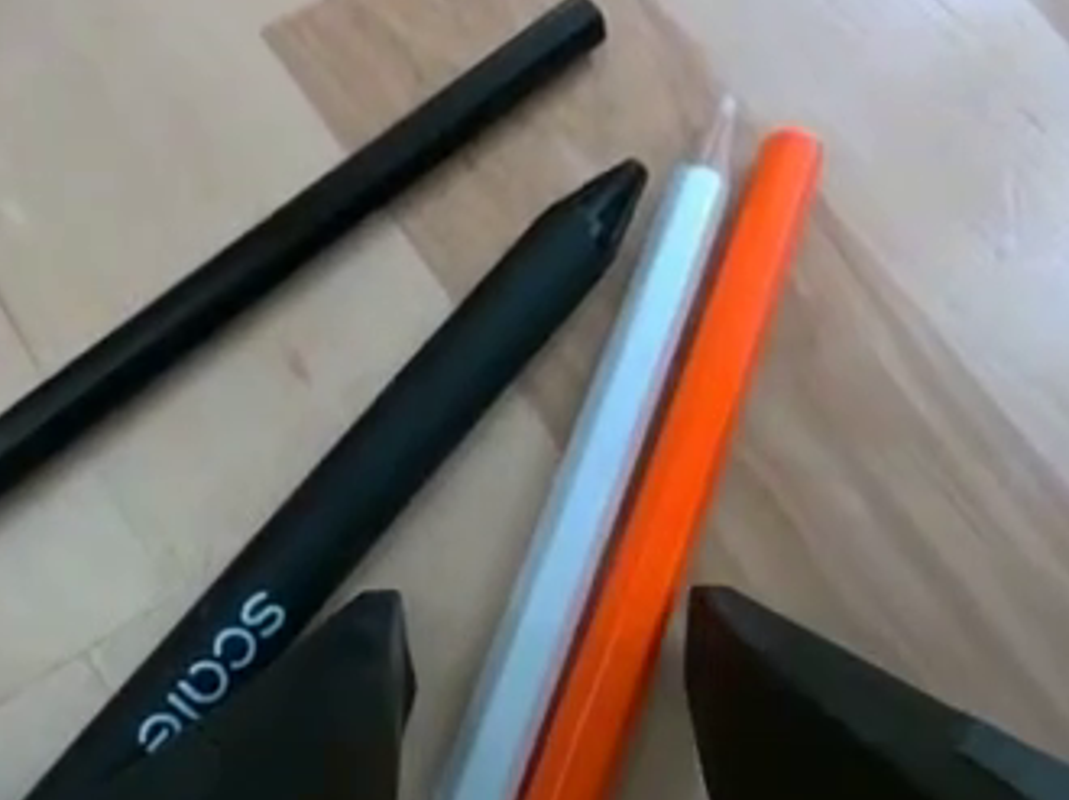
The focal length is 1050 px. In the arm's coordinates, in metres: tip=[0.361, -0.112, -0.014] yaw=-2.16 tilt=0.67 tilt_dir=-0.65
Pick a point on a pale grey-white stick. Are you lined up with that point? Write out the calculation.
Pale grey-white stick: at (571, 561)
Where the gripper would land if it went straight down: (534, 637)
Offset right in the picture ≈ 0.003 m
Offset up in the picture ≈ 0.007 m
Picture right, in the arm's axes = (cos(yaw), sin(yaw)) = (cos(-2.16), sin(-2.16)) = (-0.556, -0.831)
Picture up, in the arm's axes = (-sin(yaw), cos(yaw)) = (0.831, -0.556)
Move = offset right × picture right + offset up × picture up = 0.003 × (-0.556, -0.831) + 0.007 × (0.831, -0.556) = (0.004, -0.006) m
Target = tip + move = (0.361, -0.112) + (0.004, -0.006) = (0.365, -0.118) m
Length of the move = √(0.004² + (-0.006)²) = 0.007 m
Lined up (within 0.02 m)? 0.007 < 0.02, so yes
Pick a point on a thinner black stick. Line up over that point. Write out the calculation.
Thinner black stick: at (43, 412)
Where the gripper would land if it went straight down: (534, 637)
Offset right in the picture ≈ -0.049 m
Offset up in the picture ≈ 0.020 m
Picture right, in the arm's axes = (cos(yaw), sin(yaw)) = (cos(-2.16), sin(-2.16)) = (-0.556, -0.831)
Picture up, in the arm's axes = (-sin(yaw), cos(yaw)) = (0.831, -0.556)
Move = offset right × picture right + offset up × picture up = -0.049 × (-0.556, -0.831) + 0.020 × (0.831, -0.556) = (0.044, 0.030) m
Target = tip + move = (0.361, -0.112) + (0.044, 0.030) = (0.405, -0.082) m
Length of the move = √(0.044² + 0.030²) = 0.053 m
Lined up already (within 0.02 m)? 0.053 ≥ 0.02, so no
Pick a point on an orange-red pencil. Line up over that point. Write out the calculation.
Orange-red pencil: at (639, 561)
Where the gripper would land if it went straight down: (534, 637)
Offset right in the picture ≈ 0.010 m
Offset up in the picture ≈ 0.007 m
Picture right, in the arm's axes = (cos(yaw), sin(yaw)) = (cos(-2.16), sin(-2.16)) = (-0.556, -0.831)
Picture up, in the arm's axes = (-sin(yaw), cos(yaw)) = (0.831, -0.556)
Move = offset right × picture right + offset up × picture up = 0.010 × (-0.556, -0.831) + 0.007 × (0.831, -0.556) = (0.000, -0.012) m
Target = tip + move = (0.361, -0.112) + (0.000, -0.012) = (0.361, -0.124) m
Length of the move = √(0.000² + (-0.012)²) = 0.012 m
Lined up already (within 0.02 m)? 0.012 < 0.02, so yes
